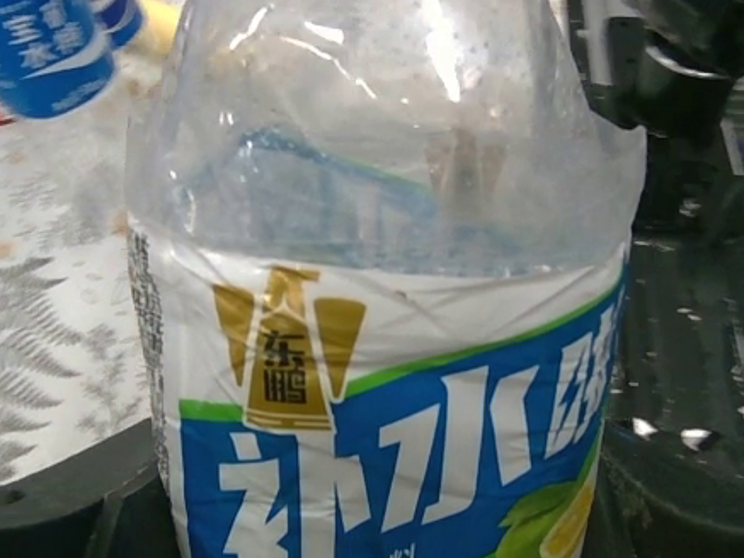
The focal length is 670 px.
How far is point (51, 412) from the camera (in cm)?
35.4
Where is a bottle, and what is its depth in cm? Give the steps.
Pixel: (382, 196)
Endpoints: (133, 290), (622, 290)
Size in pixels = 622 - 133 = 489 px
Physical size ≈ 5.2 cm
Distance from the camera = focal length * physical size / size in pixels = 670 * 5.2 / 489 = 7.1 cm
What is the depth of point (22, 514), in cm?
6.7
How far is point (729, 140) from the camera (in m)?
0.447
